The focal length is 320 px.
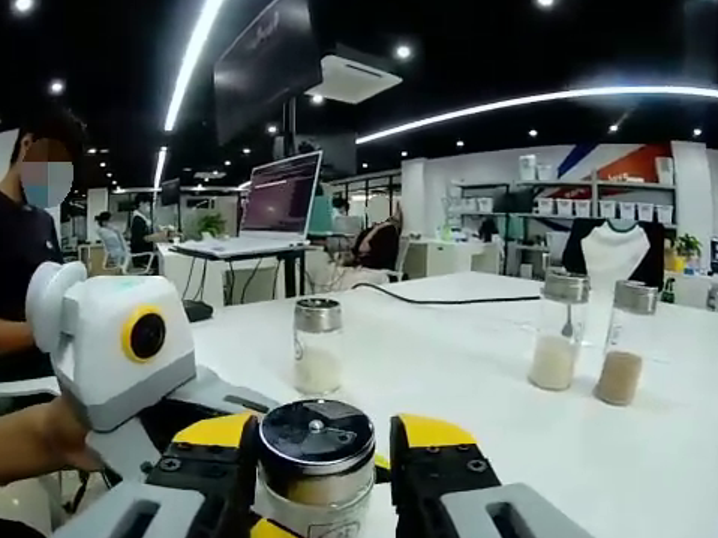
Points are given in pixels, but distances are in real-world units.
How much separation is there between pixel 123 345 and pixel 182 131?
566.3cm

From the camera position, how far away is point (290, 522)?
0.084 meters

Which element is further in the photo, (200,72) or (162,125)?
(162,125)

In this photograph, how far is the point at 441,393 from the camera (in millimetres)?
298

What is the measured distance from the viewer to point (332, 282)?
221.6 cm

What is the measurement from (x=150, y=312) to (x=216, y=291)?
63.90 inches

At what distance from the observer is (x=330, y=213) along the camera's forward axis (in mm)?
2030

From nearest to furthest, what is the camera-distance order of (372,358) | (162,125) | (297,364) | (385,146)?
(297,364), (372,358), (162,125), (385,146)

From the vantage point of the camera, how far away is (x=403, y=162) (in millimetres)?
5571

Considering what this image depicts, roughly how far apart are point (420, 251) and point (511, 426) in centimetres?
348.6

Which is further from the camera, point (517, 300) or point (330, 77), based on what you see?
point (330, 77)

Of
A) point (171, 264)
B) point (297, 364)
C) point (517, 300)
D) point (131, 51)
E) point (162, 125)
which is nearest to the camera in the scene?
point (297, 364)

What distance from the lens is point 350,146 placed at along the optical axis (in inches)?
83.15

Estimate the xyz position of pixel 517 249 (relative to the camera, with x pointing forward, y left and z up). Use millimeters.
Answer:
(4659, -2577, 320)

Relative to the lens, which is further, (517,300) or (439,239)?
(439,239)

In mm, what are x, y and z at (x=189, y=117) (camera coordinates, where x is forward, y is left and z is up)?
(3950, 2527, 2366)

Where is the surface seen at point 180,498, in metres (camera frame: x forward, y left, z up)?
(0.048, 0.038, -0.051)

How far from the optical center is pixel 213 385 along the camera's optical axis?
0.158 m

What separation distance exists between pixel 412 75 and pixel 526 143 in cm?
263.3

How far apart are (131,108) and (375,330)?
485.1 cm

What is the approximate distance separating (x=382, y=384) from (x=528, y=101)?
4.101 m

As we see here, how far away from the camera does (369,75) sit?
2832 millimetres

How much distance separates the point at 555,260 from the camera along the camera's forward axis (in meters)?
3.811
